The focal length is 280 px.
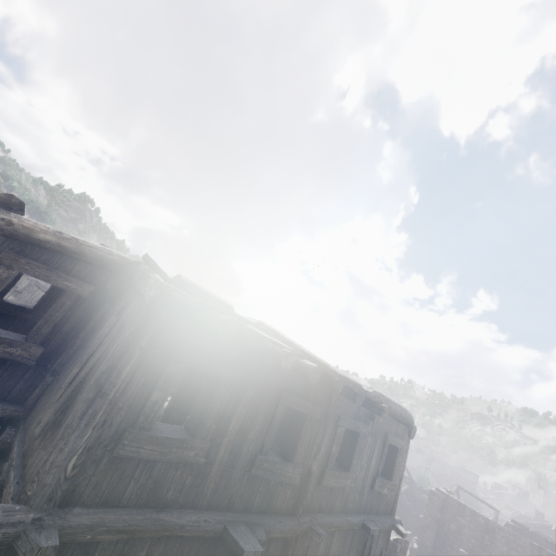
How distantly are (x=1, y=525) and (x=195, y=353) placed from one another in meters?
2.37

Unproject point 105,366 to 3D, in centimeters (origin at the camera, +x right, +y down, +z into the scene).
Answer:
(-215, 110, 347)

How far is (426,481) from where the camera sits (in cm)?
5425

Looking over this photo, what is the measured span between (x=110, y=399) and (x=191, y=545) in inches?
104

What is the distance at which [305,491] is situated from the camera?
5.62 metres

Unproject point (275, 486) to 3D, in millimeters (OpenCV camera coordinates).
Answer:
(-41, 3883, 5188)

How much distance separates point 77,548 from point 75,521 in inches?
16.6

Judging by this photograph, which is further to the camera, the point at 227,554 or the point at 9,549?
the point at 227,554

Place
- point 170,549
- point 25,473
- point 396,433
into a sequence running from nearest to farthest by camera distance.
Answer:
point 25,473
point 170,549
point 396,433

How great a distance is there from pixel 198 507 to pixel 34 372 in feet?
11.4

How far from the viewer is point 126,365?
347 cm

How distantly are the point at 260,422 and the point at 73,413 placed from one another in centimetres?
285

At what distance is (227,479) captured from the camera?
4473 mm

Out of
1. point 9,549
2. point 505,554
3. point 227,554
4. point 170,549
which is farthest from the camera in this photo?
point 505,554

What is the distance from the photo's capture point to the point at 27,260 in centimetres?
452

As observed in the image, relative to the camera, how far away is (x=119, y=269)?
543 centimetres

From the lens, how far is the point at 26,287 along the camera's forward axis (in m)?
17.3

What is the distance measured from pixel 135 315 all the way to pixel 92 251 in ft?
7.28

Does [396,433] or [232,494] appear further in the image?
[396,433]

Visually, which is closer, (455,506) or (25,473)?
(25,473)

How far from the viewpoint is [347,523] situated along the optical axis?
21.1ft

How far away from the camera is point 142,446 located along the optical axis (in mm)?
3545

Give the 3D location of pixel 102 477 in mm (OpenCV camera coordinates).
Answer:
(-2100, 2380, 3318)
